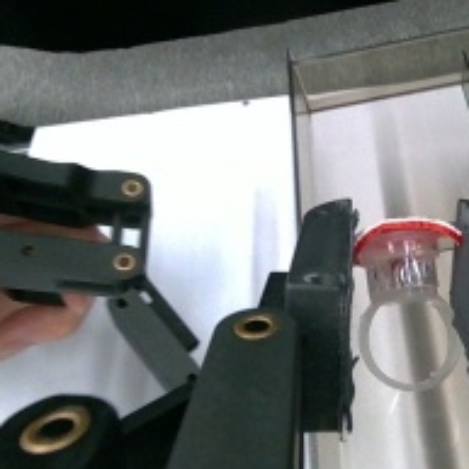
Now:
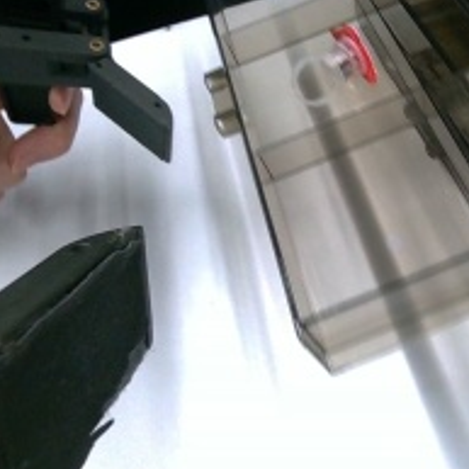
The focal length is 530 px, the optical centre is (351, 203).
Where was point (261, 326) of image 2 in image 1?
out of view
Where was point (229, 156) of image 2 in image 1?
hidden
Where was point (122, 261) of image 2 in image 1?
on the gripper
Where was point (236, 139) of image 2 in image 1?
hidden
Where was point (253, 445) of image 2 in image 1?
out of view
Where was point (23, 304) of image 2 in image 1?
on the gripper
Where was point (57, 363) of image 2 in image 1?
on the gripper
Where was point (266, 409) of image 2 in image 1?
out of view
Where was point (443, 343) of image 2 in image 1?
out of view
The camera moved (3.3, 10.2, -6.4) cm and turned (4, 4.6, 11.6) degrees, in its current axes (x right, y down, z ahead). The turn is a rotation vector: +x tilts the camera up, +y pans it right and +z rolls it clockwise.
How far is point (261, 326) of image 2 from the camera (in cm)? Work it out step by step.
Same point in image 1: out of view, so can't triangulate
Depth by eye ≈ 24.3 cm
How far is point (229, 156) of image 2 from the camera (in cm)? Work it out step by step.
Same point in image 1: hidden, so can't triangulate
Depth by eye ≈ 30.4 cm
